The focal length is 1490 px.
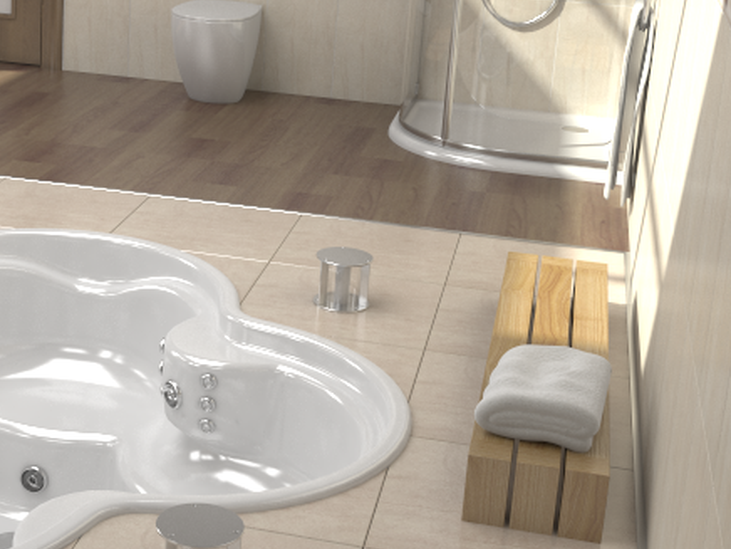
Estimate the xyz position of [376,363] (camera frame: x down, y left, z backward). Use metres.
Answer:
(0.21, -0.02, -3.61)

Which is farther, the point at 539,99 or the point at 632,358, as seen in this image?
the point at 539,99

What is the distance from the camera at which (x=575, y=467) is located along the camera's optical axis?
9.38 feet

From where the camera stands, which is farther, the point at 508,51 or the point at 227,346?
the point at 508,51

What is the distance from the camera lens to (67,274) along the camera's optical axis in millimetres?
4308

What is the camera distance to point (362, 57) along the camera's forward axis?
625cm

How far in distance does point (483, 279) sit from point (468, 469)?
1.43m

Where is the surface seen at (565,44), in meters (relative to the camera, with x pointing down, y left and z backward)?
(-0.80, -0.70, -5.25)

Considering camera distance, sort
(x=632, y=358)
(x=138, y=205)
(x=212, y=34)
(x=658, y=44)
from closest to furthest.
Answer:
(x=632, y=358) → (x=658, y=44) → (x=138, y=205) → (x=212, y=34)

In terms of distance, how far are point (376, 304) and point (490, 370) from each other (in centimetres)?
77

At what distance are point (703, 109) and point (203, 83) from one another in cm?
352

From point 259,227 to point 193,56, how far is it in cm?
157

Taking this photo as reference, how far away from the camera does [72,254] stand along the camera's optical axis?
169 inches

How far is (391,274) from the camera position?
4233 mm

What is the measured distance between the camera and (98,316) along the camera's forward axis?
4.29 meters

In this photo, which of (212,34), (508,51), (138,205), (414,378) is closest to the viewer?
(414,378)

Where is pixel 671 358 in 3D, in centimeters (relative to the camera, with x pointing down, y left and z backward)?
(15, -56, -282)

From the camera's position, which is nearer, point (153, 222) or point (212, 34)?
point (153, 222)

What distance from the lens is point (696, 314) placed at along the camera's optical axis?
246cm

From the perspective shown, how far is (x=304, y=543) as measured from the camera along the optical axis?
9.10 feet

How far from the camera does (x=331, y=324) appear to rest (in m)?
3.82

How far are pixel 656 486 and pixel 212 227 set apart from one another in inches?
79.1

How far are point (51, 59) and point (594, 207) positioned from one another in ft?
8.73
